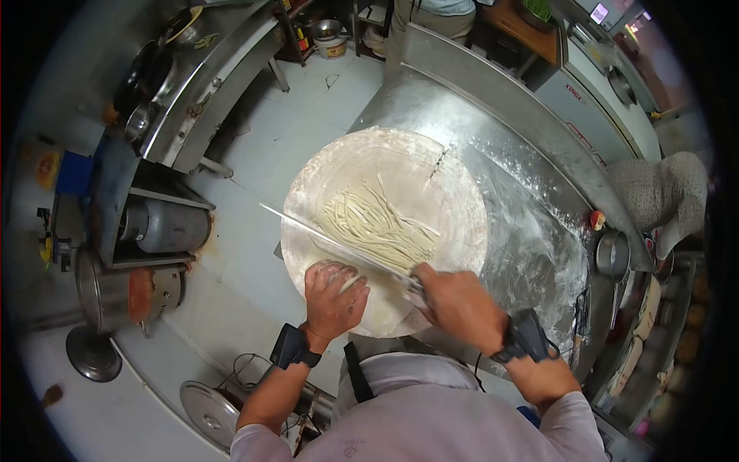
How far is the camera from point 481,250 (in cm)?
39.7

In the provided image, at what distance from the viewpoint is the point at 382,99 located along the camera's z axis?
512 mm

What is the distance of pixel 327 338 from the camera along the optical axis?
0.362 metres

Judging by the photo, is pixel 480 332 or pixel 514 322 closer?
pixel 514 322

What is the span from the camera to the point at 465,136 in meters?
0.507

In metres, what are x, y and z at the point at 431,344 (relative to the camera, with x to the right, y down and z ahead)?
(0.164, 0.254, 0.500)

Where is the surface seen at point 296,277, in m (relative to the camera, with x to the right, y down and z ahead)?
(-0.116, 0.073, 0.409)

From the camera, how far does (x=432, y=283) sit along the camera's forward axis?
260mm

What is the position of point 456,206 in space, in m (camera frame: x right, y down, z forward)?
(0.171, -0.055, 0.399)

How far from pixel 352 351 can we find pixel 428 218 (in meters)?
0.379

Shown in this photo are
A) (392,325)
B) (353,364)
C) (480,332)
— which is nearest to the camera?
(480,332)

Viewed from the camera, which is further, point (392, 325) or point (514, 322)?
point (392, 325)

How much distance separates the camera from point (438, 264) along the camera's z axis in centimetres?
40.4

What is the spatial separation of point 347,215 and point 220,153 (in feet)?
4.662

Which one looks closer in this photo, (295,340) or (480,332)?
(480,332)

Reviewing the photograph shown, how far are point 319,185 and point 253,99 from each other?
1449 mm

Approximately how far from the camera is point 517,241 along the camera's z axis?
1.633 ft

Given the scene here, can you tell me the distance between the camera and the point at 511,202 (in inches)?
19.60

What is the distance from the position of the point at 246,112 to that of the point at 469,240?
5.315 feet

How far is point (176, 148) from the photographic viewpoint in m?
0.730

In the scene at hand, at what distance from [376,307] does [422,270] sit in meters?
0.142

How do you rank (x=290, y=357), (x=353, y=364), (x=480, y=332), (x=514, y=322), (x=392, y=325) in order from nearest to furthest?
(x=514, y=322)
(x=480, y=332)
(x=290, y=357)
(x=392, y=325)
(x=353, y=364)

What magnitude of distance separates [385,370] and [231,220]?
1.325 metres
